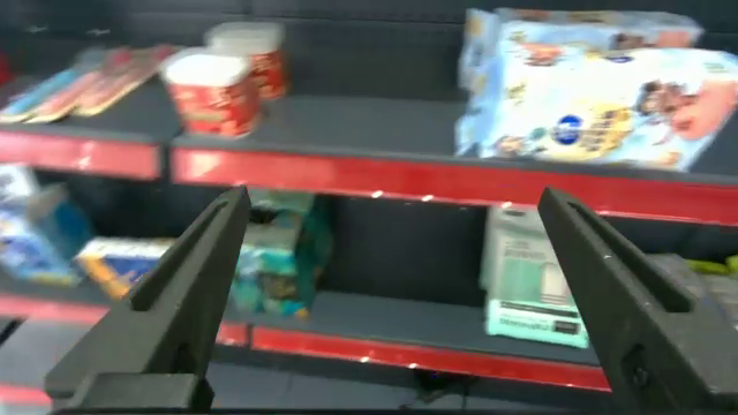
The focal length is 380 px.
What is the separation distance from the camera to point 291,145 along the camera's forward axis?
410 mm

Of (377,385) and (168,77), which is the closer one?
(168,77)

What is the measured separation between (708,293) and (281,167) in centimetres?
80.0

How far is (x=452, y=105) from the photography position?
1.586ft

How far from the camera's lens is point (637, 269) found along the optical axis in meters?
0.09

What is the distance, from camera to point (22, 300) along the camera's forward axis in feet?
2.24

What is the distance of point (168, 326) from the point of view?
3.05 inches

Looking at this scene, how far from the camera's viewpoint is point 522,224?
691mm

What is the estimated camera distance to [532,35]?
416 mm

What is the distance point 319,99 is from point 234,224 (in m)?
0.40

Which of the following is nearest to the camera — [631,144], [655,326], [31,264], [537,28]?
[655,326]

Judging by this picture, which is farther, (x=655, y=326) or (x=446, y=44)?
(x=446, y=44)

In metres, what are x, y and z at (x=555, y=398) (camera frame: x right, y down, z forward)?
(0.449, 0.449, 0.920)

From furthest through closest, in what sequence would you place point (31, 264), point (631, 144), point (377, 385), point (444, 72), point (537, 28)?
point (377, 385) > point (31, 264) > point (444, 72) > point (537, 28) > point (631, 144)

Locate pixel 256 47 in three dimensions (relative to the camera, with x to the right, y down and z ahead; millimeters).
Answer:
(-134, -196, 447)

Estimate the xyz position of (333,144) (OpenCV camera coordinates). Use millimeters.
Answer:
(-39, -74, 411)

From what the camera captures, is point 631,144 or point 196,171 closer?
point 631,144

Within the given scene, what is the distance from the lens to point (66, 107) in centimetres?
45.5

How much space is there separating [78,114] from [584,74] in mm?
552

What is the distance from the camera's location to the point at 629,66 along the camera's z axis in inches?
12.86

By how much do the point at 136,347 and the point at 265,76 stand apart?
44.9cm

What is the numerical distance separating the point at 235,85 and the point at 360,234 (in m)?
0.49

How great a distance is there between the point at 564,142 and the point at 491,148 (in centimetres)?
6.7
